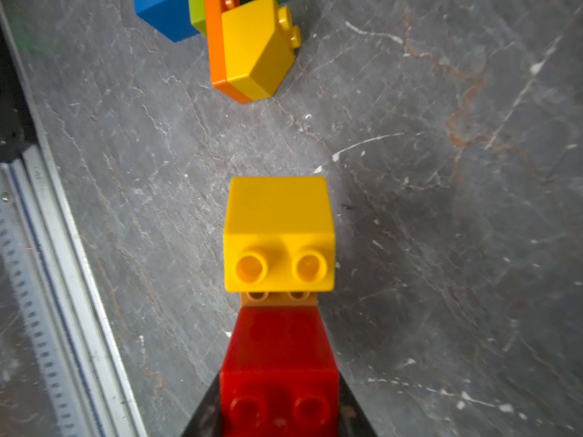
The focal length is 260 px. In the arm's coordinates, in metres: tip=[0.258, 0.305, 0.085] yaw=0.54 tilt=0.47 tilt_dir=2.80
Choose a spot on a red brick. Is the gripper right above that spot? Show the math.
Red brick: pixel (279, 348)
Going straight down, the gripper lands at: (285, 380)
Error right in the image ~ 0.003 m
Error up in the image ~ 0.020 m
Image right, in the arm's axes = (cos(yaw), sin(yaw)) = (cos(0.54), sin(0.54)) = (0.858, 0.514)
Image up, in the arm's axes = (-sin(yaw), cos(yaw)) = (-0.514, 0.858)
Move = error right * image right + error up * image up = 0.003 * (0.858, 0.514) + 0.020 * (-0.514, 0.858) = (-0.008, 0.019) m
Target = tip + move = (0.258, 0.305) + (-0.008, 0.019) = (0.250, 0.324) m
Length of the move = sqrt((-0.008)**2 + 0.019**2) = 0.021 m
Lined up (within 0.02 m)? 0.021 >= 0.02, so no
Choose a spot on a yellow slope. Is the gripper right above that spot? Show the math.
Yellow slope: pixel (279, 224)
Going straight down, the gripper lands at: (285, 380)
Error right in the image ~ 0.000 m
Error up in the image ~ 0.055 m
Image right, in the arm's axes = (cos(yaw), sin(yaw)) = (cos(0.54), sin(0.54)) = (0.858, 0.514)
Image up, in the arm's axes = (-sin(yaw), cos(yaw)) = (-0.514, 0.858)
Move = error right * image right + error up * image up = 0.000 * (0.858, 0.514) + 0.055 * (-0.514, 0.858) = (-0.028, 0.047) m
Target = tip + move = (0.258, 0.305) + (-0.028, 0.047) = (0.230, 0.352) m
Length of the move = sqrt((-0.028)**2 + 0.047**2) = 0.055 m
Lined up (within 0.02 m)? 0.055 >= 0.02, so no
